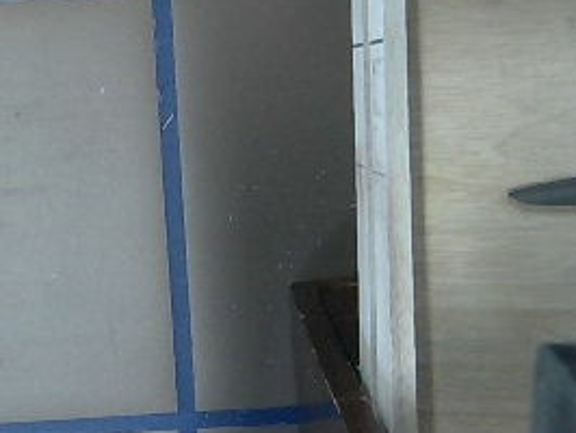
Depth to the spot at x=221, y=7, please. about 50.9 cm
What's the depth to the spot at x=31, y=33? about 50.0 cm
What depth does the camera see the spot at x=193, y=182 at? about 52.9 cm
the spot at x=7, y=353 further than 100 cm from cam no
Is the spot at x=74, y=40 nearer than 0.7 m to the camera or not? yes
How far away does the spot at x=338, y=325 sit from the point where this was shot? about 48.4 cm
